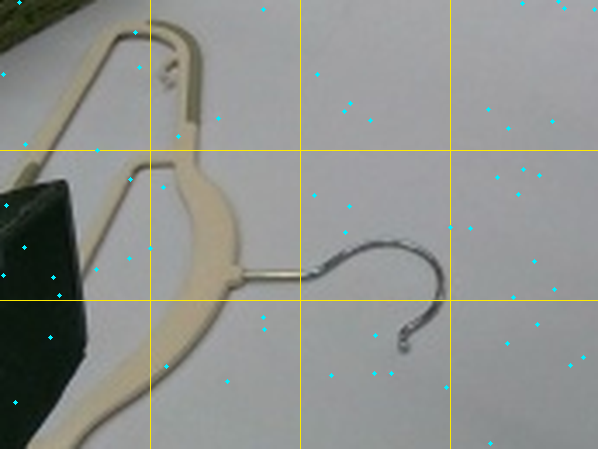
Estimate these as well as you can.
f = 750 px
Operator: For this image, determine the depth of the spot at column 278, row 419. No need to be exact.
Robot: 25 centimeters
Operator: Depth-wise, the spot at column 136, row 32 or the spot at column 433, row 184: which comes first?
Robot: The spot at column 433, row 184
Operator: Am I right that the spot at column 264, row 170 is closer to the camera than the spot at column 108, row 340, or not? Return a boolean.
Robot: False
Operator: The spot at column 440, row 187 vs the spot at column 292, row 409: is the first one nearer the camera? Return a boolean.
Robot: False
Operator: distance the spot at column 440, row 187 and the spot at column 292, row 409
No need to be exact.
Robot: 11 centimeters
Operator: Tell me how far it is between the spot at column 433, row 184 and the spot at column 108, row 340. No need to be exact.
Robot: 14 centimeters
